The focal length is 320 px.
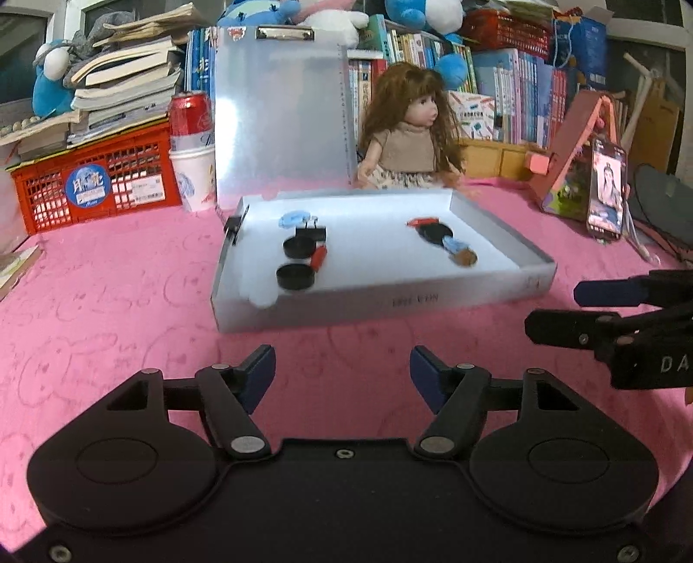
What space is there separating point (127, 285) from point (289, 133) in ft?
1.08

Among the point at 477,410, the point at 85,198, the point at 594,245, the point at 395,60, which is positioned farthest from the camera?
the point at 395,60

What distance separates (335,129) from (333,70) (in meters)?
0.11

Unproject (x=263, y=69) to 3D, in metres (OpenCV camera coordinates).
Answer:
(-0.130, -0.326, 0.433)

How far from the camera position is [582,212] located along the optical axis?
45.4 centimetres

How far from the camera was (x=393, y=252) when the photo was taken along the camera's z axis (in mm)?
334

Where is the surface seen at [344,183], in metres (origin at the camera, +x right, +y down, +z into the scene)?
(0.001, -0.138, 0.492)

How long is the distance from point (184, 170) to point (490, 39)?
26.98 inches

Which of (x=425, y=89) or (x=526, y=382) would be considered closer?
(x=526, y=382)

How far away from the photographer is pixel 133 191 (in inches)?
17.76

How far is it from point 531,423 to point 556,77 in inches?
33.88

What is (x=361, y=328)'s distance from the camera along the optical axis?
23.4 centimetres

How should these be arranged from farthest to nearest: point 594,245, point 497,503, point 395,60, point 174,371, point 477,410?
point 395,60, point 594,245, point 174,371, point 477,410, point 497,503

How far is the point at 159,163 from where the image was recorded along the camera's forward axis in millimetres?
444

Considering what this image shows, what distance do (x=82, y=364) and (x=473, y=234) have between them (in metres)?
0.43

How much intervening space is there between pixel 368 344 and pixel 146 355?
0.535 feet

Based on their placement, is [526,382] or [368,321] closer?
[526,382]

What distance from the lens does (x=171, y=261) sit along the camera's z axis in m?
0.32

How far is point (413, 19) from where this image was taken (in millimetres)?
471

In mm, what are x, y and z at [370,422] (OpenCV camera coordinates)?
(15, 84, 167)

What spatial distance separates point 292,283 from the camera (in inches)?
10.67

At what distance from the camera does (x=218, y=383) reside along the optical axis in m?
0.09

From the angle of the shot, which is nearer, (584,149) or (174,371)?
(174,371)
